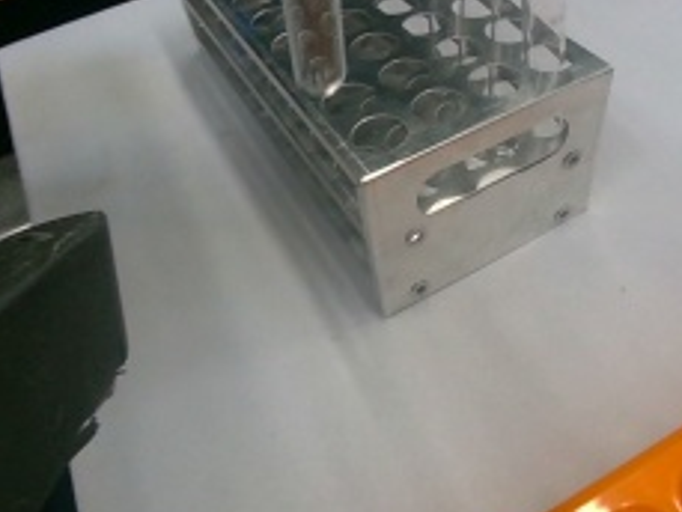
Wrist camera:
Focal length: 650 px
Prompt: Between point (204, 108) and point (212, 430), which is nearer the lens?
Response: point (212, 430)

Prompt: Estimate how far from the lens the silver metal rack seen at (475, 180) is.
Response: 23.2 cm

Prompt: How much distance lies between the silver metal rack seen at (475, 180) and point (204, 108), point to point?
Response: 19.0 cm

